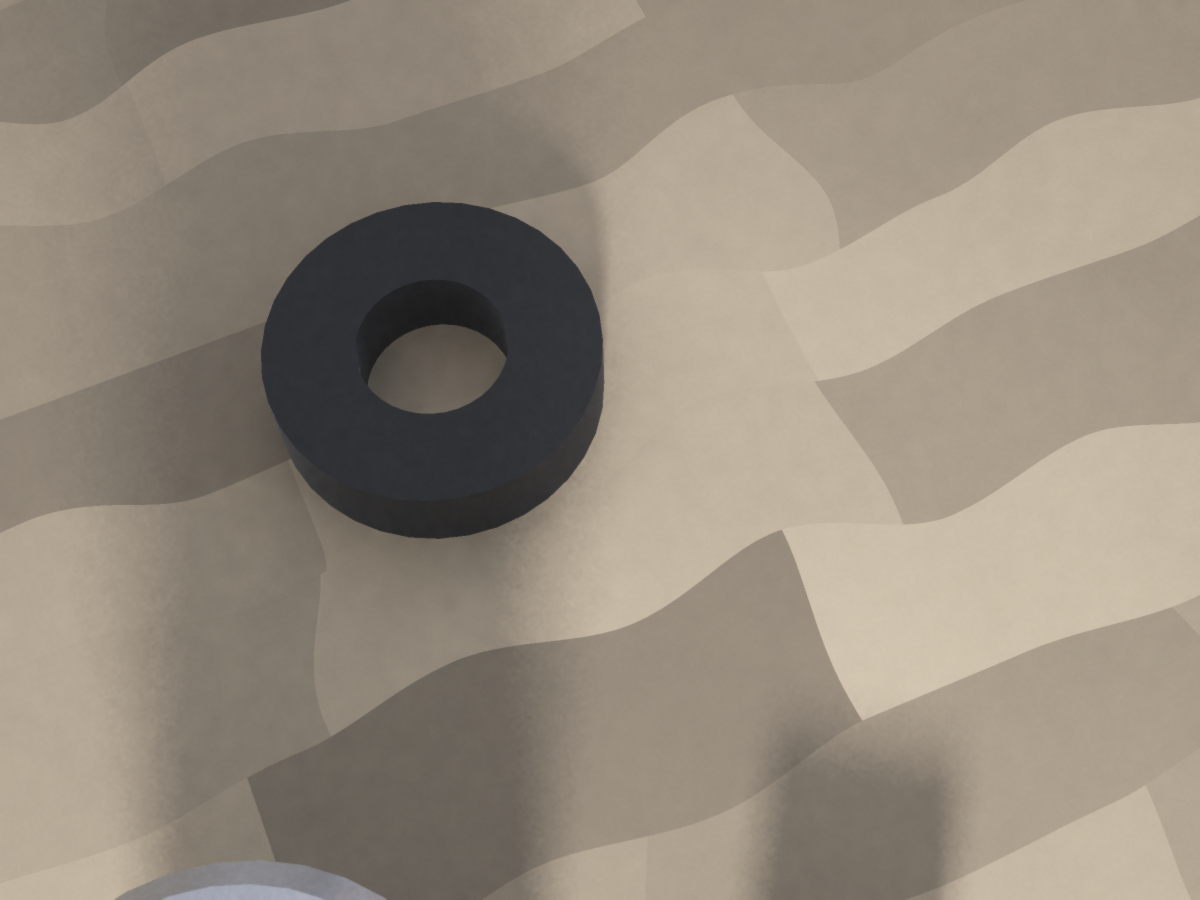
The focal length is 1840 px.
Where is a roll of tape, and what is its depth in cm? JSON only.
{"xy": [404, 294], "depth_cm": 39.2}
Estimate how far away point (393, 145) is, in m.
0.43
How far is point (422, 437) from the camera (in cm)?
37.4
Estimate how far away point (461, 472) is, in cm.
37.0
